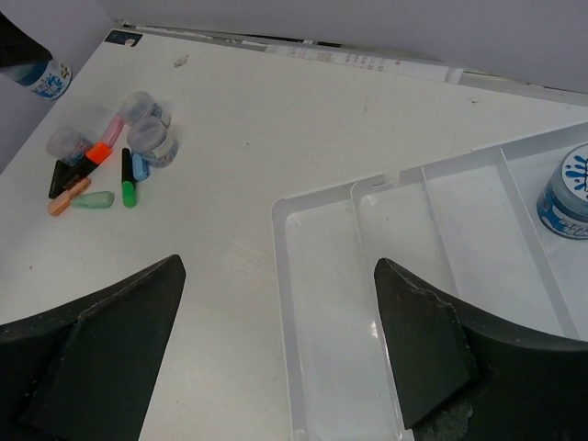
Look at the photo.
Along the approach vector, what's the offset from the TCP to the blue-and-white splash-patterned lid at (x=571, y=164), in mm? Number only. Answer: 153
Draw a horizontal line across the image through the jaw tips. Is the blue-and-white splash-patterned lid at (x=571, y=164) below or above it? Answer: above
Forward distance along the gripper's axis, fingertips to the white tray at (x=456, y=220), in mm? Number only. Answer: 168
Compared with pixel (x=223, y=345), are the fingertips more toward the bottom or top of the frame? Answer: top
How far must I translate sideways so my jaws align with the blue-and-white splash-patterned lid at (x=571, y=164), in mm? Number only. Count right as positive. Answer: 242
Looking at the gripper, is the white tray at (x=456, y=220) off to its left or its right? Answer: right
